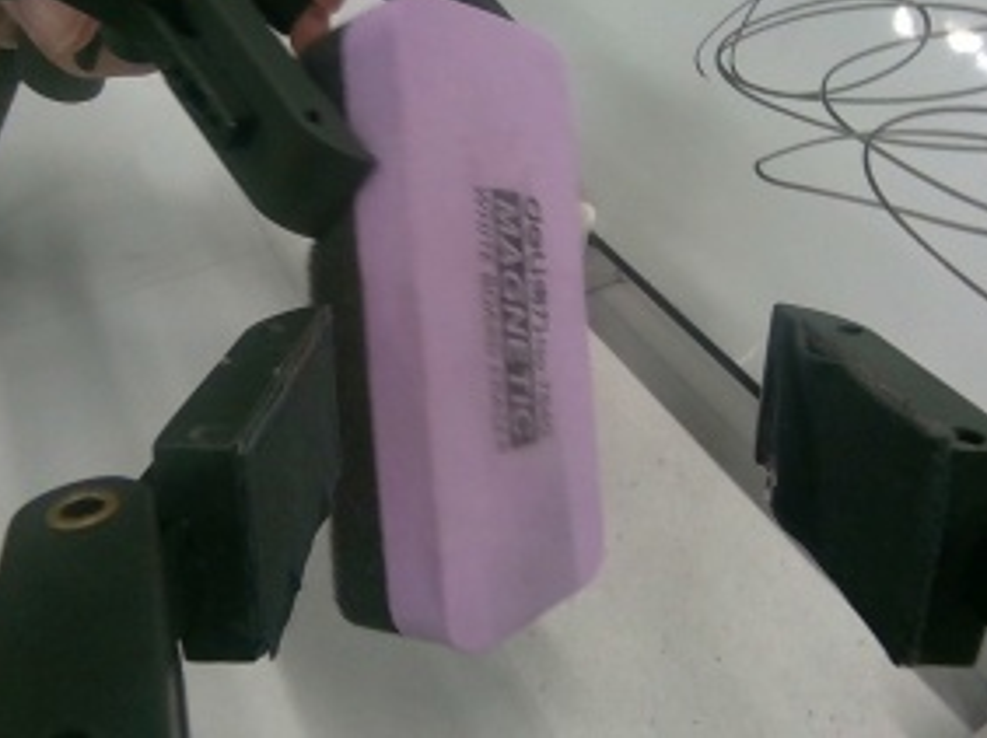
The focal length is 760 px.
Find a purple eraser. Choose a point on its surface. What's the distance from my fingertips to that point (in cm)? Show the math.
Where the fingertips would meet: pixel (541, 361), depth ≈ 11.2 cm
Purple eraser: pixel (453, 78), depth ≈ 13.0 cm
Ahead = object depth − fingertip depth = 13.0 − 11.2 = 1.8 cm
Right of the fingertips ≈ -1.4 cm
Down from the fingertips ≈ -4.7 cm
Distance = √(ahead² + right² + down²) = √(1.8² + (-1.4)² + (-4.7)²) = 5.2 cm
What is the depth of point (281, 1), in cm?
18.5
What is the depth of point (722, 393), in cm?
23.4
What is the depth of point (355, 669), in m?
0.177
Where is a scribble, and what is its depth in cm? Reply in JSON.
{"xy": [901, 134], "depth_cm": 18.7}
